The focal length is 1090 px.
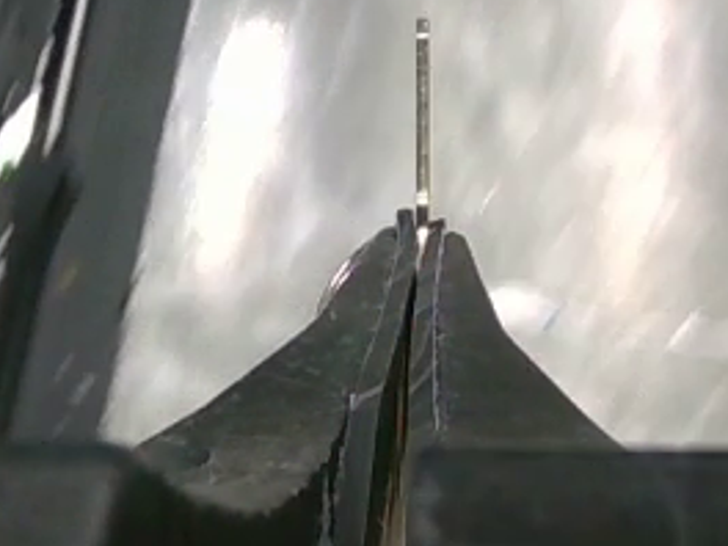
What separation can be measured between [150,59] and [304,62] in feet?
0.172

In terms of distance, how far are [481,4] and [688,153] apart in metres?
0.083

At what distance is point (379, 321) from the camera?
0.110 meters

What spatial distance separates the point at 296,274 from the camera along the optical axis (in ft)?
1.119

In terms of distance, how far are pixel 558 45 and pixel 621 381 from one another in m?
0.108

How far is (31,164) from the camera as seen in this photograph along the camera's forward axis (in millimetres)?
352

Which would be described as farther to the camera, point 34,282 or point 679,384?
point 34,282

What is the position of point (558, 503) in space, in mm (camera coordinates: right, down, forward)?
(6, 7, 34)

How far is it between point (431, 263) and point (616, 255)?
0.216 m

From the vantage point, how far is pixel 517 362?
0.323ft

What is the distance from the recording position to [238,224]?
0.344 m

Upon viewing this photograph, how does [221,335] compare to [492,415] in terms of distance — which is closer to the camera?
[492,415]

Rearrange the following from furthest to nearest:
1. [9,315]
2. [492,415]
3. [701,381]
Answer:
[9,315]
[701,381]
[492,415]

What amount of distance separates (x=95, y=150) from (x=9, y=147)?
0.026m

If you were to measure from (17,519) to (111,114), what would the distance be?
336mm

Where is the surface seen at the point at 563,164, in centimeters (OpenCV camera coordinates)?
(6.3, -3.5, 33.9)

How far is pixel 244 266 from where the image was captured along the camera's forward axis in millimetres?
343

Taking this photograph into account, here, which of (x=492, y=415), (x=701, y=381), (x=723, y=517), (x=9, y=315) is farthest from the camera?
(x=9, y=315)

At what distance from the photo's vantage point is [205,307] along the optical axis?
342 millimetres

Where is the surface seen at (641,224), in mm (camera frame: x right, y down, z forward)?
(87, -15, 335)

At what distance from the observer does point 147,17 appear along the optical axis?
0.362 metres

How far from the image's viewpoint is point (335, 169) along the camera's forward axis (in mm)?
344
